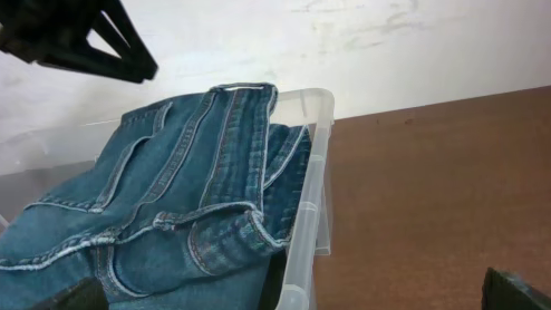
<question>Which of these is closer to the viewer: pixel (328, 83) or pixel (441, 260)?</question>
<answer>pixel (441, 260)</answer>
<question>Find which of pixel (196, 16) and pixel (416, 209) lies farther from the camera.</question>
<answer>pixel (196, 16)</answer>
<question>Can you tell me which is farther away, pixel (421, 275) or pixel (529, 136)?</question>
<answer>pixel (529, 136)</answer>
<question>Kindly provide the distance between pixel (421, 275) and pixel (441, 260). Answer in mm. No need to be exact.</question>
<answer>26</answer>
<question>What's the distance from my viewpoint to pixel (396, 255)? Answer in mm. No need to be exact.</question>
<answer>330</answer>
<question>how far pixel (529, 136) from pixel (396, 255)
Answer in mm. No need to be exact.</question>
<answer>275</answer>
